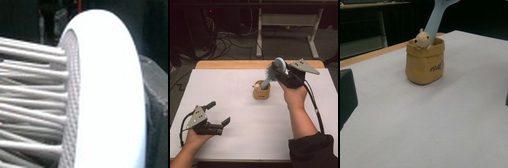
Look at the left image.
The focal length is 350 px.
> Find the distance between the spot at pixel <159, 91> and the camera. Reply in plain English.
That's 88mm.
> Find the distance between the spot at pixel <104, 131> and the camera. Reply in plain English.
That's 74mm.
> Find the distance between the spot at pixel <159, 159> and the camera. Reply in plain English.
That's 83mm.
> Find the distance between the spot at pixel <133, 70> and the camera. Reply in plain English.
That's 84mm.
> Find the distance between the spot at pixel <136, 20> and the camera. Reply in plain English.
That's 1613mm.
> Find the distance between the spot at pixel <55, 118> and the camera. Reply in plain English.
That's 86mm.
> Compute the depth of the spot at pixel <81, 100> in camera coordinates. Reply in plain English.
It's roughly 77mm from the lens.
